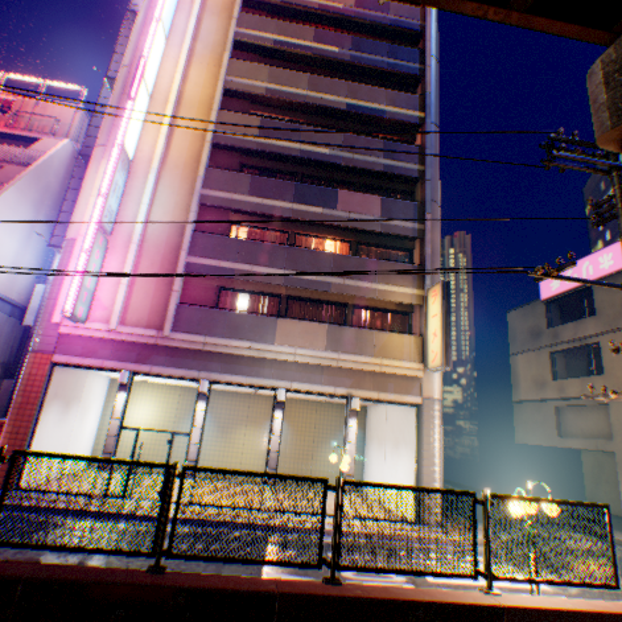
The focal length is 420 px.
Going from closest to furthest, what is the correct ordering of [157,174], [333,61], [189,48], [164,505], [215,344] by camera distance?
[164,505]
[215,344]
[157,174]
[189,48]
[333,61]

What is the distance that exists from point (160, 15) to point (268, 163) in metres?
8.04

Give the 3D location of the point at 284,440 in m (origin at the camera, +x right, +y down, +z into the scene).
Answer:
(-1.42, 6.81, 23.39)

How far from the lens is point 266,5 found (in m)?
21.8

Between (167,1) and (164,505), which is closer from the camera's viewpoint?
(164,505)

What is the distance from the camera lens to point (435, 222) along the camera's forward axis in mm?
19489

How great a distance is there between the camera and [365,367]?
56.4 ft

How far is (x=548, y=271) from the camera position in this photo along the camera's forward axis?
26.2 ft

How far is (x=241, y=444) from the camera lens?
2299 cm

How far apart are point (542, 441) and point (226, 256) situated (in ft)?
68.3

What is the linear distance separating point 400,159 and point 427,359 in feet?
31.5

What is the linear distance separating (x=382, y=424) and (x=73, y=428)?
14.1 meters

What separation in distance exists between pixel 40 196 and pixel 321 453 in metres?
19.9

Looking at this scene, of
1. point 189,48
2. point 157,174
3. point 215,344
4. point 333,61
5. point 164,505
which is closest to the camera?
point 164,505

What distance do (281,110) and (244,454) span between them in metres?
18.0

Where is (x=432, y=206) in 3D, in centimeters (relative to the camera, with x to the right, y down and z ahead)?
(574, -497, 1961)

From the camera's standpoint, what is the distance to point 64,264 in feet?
53.8

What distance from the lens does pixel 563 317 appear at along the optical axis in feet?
83.0

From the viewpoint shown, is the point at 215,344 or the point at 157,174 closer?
the point at 215,344

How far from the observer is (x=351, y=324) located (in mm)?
19025

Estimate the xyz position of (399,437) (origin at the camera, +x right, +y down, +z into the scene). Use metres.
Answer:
(3.84, 5.42, 19.05)

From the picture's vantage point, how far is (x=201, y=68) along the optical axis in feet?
63.7
